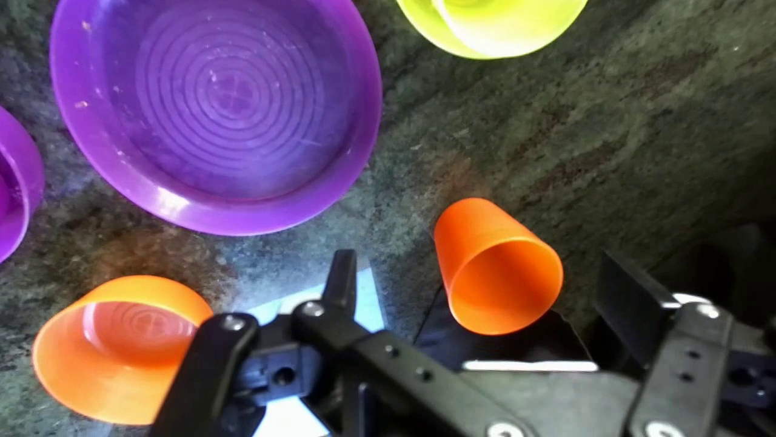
I'm curious how wide the orange cup at pixel (502, 267) is. Use inches. Answer in JSON.
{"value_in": 3.8}
From where this photo was taken, how far away is the purple cup at pixel (20, 155) (inches)? Answer in JSON.
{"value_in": 9.8}
How far off is the purple bowl at pixel (219, 93) from whoever took this picture (inches)? Answer in JSON.
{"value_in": 11.0}
